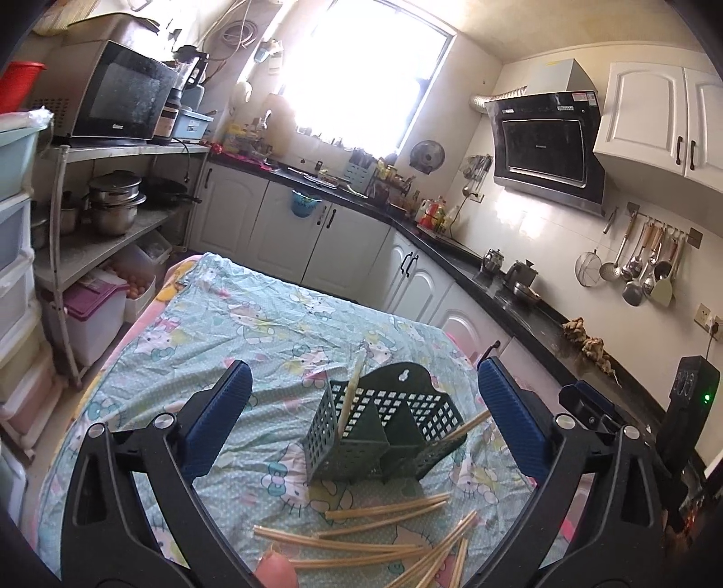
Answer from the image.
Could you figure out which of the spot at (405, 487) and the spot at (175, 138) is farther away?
The spot at (175, 138)
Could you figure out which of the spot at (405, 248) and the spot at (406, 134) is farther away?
The spot at (406, 134)
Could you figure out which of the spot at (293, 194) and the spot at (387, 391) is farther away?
The spot at (293, 194)
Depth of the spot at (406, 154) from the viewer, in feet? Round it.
7 ft
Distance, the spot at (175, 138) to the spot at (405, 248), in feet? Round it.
4 ft
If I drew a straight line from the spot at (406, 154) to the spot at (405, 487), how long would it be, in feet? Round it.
7 ft
